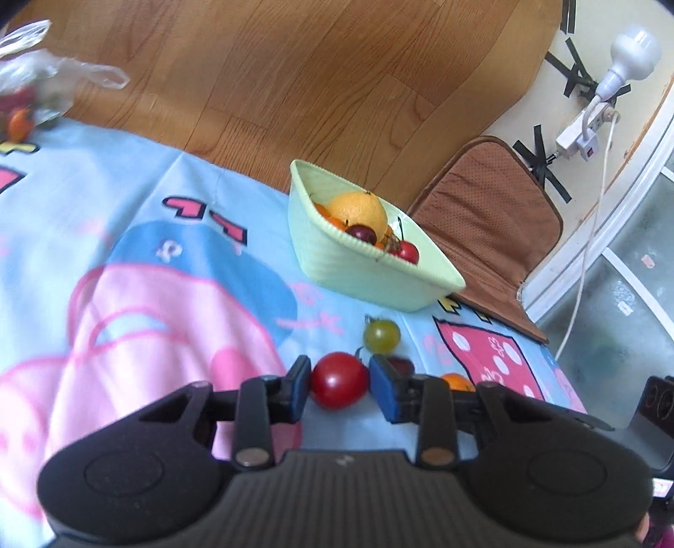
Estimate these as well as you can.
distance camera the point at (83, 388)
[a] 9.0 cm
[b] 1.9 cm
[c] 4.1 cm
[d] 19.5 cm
a
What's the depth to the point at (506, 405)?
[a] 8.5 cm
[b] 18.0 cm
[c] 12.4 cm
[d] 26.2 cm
a
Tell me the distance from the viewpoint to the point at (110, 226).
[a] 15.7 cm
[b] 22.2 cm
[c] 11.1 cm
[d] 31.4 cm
a
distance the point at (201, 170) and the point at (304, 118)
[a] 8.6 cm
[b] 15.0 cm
b
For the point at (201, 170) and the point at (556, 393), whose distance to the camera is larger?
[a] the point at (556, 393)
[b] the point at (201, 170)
a
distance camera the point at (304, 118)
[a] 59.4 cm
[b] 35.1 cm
b
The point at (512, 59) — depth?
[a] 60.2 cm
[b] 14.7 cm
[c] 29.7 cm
c
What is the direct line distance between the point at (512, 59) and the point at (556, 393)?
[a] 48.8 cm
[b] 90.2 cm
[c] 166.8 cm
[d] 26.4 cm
a
